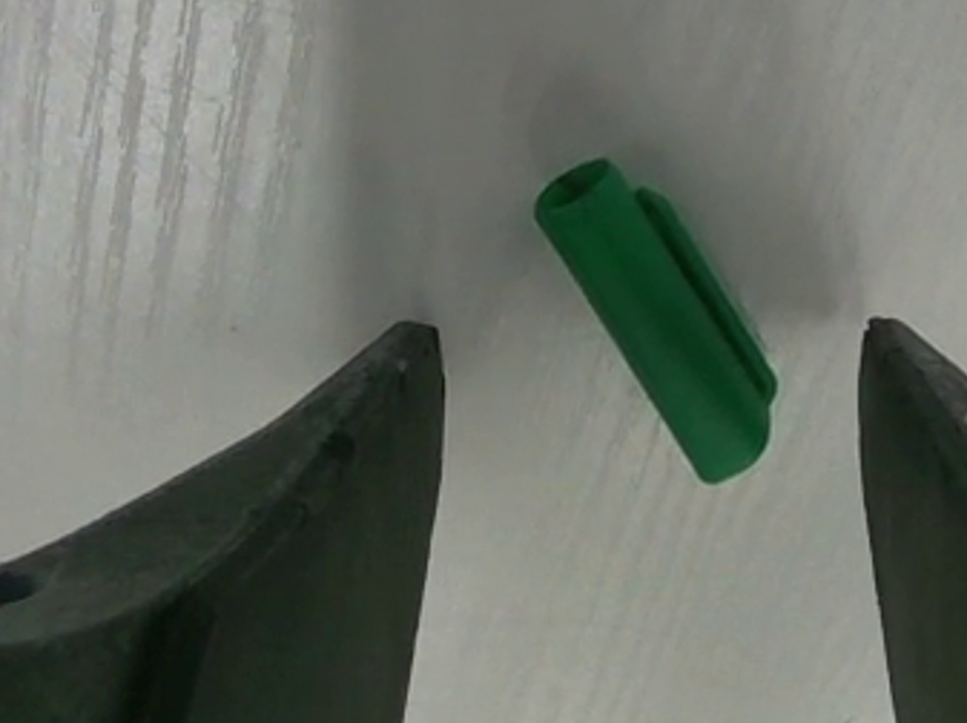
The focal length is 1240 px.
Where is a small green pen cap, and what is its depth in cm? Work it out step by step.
Location: (632, 256)
Opposite edges: (575, 166), (758, 454)
Span in pixels = √((758 − 575)² + (454 − 166)²) = 341 px
Actual span ≈ 4.2 cm
Distance from the camera = focal length × actual span / span in pixels = 1240 × 4.2 / 341 = 15.3 cm
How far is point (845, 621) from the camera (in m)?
0.178
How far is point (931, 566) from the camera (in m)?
0.108
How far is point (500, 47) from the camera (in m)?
0.139
